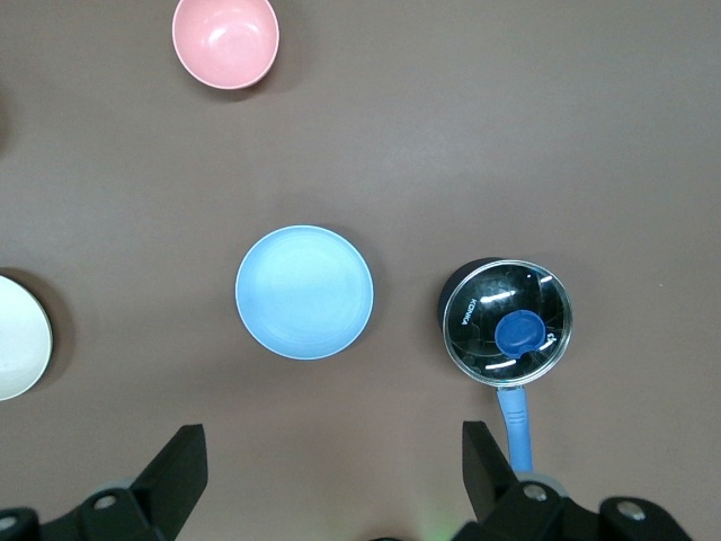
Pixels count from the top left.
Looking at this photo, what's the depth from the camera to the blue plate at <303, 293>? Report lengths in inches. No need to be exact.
26
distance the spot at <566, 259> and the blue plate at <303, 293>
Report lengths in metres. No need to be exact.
0.39
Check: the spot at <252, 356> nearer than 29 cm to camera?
nope
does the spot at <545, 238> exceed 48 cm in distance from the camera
yep
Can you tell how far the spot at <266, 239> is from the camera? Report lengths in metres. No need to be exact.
0.62
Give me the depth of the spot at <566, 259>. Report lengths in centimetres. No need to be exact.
64
